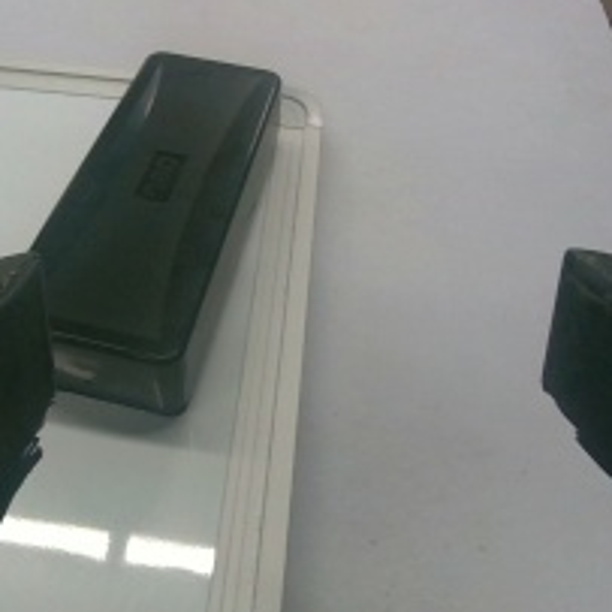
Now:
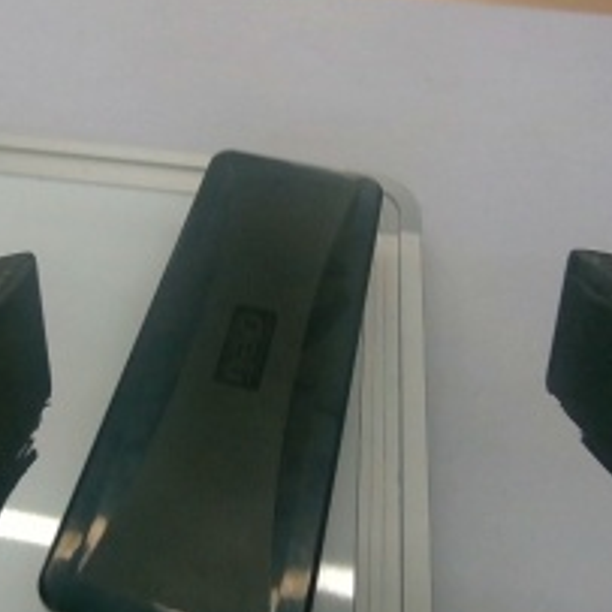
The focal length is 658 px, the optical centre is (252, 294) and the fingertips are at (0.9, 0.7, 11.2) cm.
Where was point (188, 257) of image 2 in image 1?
[122, 120]
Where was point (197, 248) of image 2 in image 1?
[130, 114]
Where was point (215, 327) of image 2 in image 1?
[139, 163]
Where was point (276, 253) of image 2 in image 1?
[191, 118]
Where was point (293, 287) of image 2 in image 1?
[202, 140]
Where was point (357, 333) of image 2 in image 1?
[248, 171]
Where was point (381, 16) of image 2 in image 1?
out of view
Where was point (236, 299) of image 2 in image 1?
[157, 147]
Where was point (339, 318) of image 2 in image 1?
[235, 159]
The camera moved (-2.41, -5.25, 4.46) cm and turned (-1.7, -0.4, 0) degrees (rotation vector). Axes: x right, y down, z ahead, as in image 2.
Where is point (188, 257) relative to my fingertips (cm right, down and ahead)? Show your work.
Match in image 1: (122, 120)
Lens distortion: small
Corrected for the turn = (122, 120) rotated by (1.7, 0.4, 0) degrees = (126, 99)
Disparity in y = 99 − 257 = -158 px
Pixels from centre = 99 − 294 = -195 px
Depth = (focal length × move down − pixels from centre × move ahead) / disparity = (658 × (-5.25) − (-195) × 4.46) / (-158) = (-3454.5 − (-869.7)) / (-158) = -2584.8 / (-158) = 16.4 cm
Right of the camera = (x − centre x) × depth / focal length = (188 − 252) × 16.4 / 658 = -1.6 cm
Down from the camera = (y − centre y) × depth / focal length = (257 − 294) × 16.4 / 658 = -0.9 cm
From the fingertips = (right, down, depth) − fingertips = (-1.6, -0.9, 16.4) − (0.9, 0.7, 11.2) = (-2.5, -1.6, 5.2) cm
Is that point where the fingertips would close? no
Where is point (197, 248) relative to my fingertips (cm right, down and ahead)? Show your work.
Match in image 1: (130, 114)
Lens distortion: small
Corrected for the turn = (130, 114) rotated by (1.7, 0.4, 0) degrees = (134, 93)
Disparity in y = 93 − 248 = -155 px
Pixels from centre = 93 − 294 = -201 px
Depth = (focal length × move down − pixels from centre × move ahead) / disparity = (658 × (-5.25) − (-201) × 4.46) / (-155) = (-3454.5 − (-896.46)) / (-155) = -2558.04 / (-155) = 16.5 cm
Right of the camera = (x − centre x) × depth / focal length = (197 − 252) × 16.5 / 658 = -1.4 cm
Down from the camera = (y − centre y) × depth / focal length = (248 − 294) × 16.5 / 658 = -1.2 cm
From the fingertips = (right, down, depth) − fingertips = (-1.4, -1.2, 16.5) − (0.9, 0.7, 11.2) = (-2.3, -1.9, 5.3) cm
Is that point where the fingertips would close? no
